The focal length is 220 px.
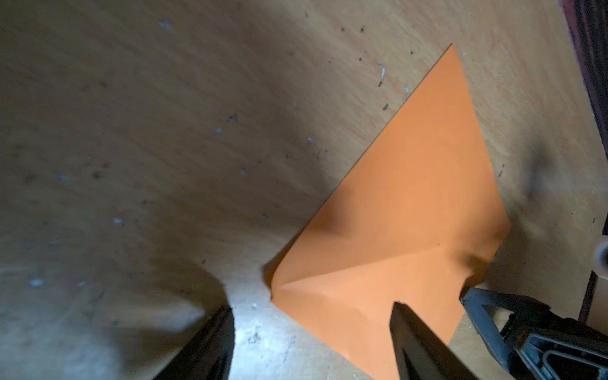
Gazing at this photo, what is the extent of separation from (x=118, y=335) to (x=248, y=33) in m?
0.119

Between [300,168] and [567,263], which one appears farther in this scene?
[567,263]

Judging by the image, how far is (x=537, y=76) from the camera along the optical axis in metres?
0.222

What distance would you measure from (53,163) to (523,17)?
0.331 m

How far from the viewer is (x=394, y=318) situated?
9.4 cm

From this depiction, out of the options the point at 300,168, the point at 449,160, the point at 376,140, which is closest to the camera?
the point at 300,168

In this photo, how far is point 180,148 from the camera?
0.277ft

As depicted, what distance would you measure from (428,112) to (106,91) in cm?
16.6

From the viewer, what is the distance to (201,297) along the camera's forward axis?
0.094 m

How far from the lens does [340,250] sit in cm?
12.5

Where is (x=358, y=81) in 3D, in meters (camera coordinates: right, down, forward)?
(0.030, -0.055, 0.118)

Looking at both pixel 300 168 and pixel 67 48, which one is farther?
pixel 300 168

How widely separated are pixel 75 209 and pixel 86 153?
0.017 m

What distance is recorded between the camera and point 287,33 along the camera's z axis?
98 millimetres

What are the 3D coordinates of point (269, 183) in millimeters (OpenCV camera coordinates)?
(-15, -3, 102)

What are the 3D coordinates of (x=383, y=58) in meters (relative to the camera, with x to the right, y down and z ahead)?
(0.045, -0.070, 0.124)

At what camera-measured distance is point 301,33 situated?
10.0 cm

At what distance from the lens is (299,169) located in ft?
0.354

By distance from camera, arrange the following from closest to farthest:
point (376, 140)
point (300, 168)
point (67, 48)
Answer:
point (67, 48)
point (300, 168)
point (376, 140)

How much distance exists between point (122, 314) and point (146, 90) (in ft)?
0.249

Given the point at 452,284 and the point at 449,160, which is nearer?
the point at 449,160

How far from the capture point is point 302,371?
12.4cm

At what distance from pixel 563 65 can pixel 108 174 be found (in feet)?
1.426
